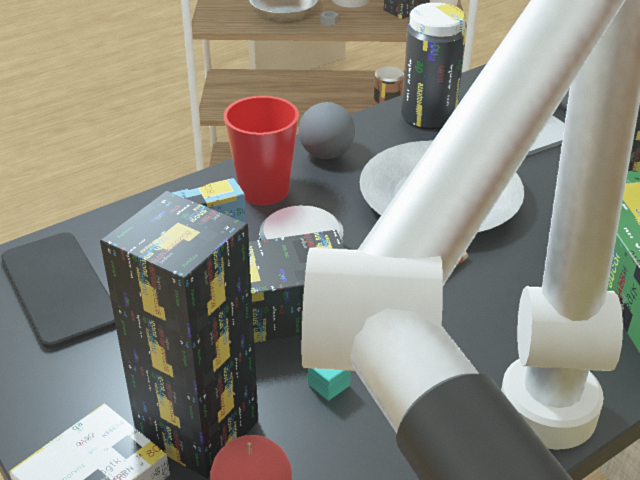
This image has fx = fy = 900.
Of pixel x=562, y=124 and the box near x=185, y=326, the one with the larger depth is pixel x=562, y=124.
The z-distance from the camera to the ball near x=326, y=130 is 1027 mm.
From where the picture was taken, the cup near x=262, y=150 is about 945 mm away.
Between pixel x=548, y=131 and the phone near x=59, y=289, the one closer to the camera is the phone near x=59, y=289.
In this image, the depth of pixel x=272, y=279 is roughly 807 mm.
The scene depth at pixel x=80, y=435 is 711 mm.
For pixel x=393, y=290 versus pixel x=554, y=134, closer to the camera is pixel x=393, y=290.
